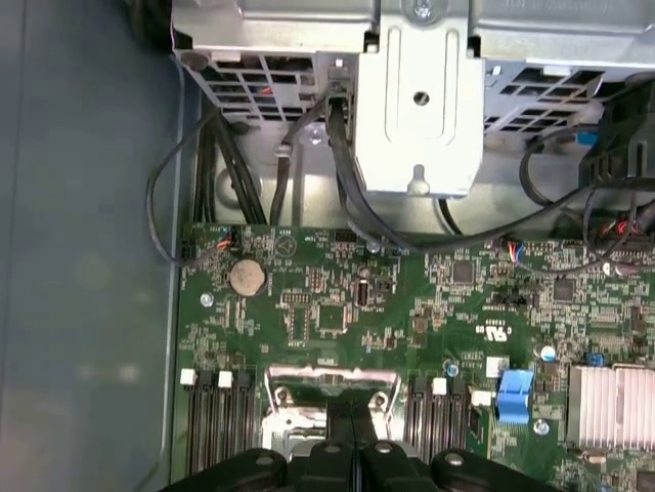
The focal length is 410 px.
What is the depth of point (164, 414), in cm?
22.5
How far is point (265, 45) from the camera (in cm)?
15.6
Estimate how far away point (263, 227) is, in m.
0.235
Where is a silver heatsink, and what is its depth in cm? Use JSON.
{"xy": [610, 400], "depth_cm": 22.1}
